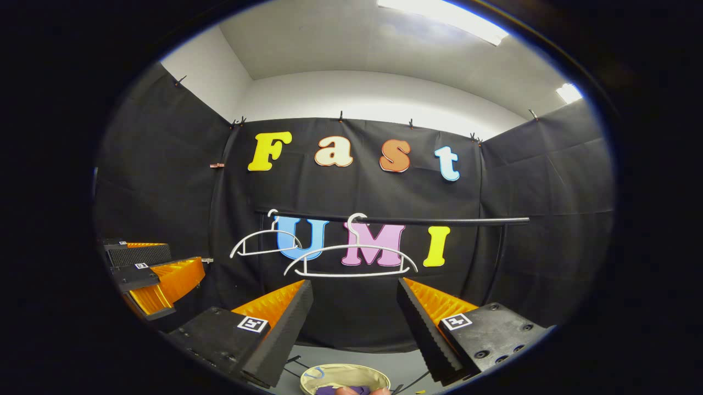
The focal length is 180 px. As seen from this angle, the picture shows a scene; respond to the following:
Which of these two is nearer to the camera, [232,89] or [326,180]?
[326,180]

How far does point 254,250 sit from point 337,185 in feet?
2.297

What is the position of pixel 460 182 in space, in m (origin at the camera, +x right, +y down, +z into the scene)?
(0.747, -0.149, 1.051)

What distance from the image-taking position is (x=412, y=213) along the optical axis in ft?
3.310

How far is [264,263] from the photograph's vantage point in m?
0.929

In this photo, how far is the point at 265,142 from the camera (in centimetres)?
100.3

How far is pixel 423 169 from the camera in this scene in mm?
1044

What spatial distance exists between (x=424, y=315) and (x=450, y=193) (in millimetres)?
1142

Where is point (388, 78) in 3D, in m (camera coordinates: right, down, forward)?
(0.412, -1.613, 1.516)

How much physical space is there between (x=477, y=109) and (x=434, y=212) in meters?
1.796

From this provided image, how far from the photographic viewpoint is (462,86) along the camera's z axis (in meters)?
1.477

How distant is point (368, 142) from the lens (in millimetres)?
1054

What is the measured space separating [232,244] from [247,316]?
112.3 centimetres

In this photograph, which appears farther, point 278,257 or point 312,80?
point 312,80

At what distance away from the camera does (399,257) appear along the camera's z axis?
3.181ft

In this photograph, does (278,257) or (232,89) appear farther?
(232,89)

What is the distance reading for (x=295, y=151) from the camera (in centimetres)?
101.3
